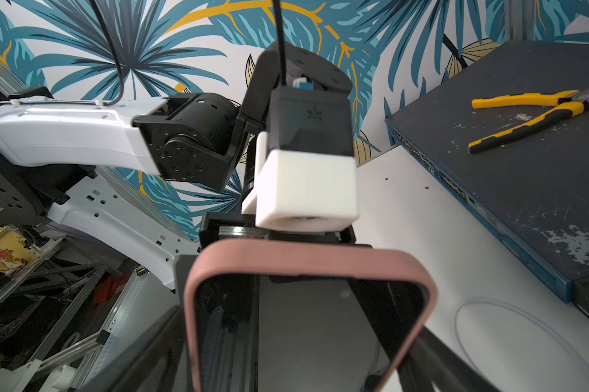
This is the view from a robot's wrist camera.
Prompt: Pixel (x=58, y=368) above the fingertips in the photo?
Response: no

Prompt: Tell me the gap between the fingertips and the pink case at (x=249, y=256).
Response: around 54 mm

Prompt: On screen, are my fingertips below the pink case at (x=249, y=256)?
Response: yes

